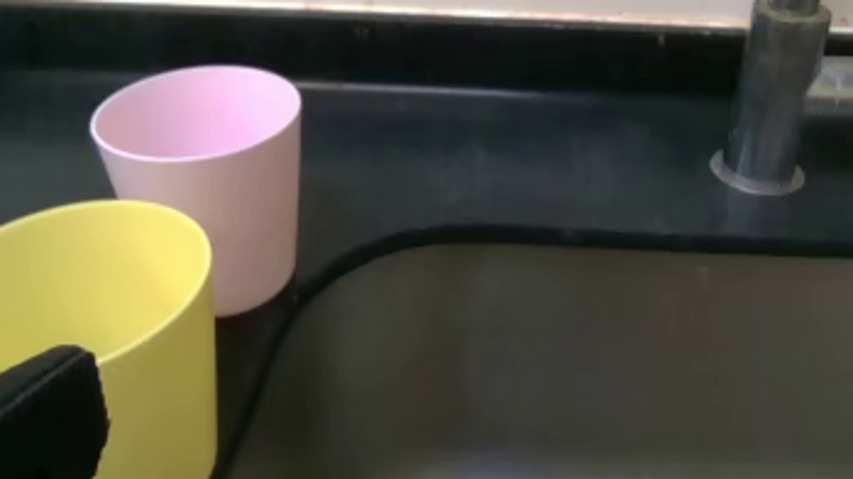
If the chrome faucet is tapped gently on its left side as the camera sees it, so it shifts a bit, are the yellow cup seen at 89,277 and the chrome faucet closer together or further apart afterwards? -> further apart
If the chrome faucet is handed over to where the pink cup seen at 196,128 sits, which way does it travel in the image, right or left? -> left
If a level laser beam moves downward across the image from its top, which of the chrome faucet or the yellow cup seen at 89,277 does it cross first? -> the chrome faucet
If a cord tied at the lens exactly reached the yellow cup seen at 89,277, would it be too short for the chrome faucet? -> yes
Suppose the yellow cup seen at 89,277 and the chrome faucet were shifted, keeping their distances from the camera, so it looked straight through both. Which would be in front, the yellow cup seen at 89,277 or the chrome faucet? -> the yellow cup
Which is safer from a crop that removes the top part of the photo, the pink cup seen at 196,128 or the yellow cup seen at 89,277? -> the yellow cup
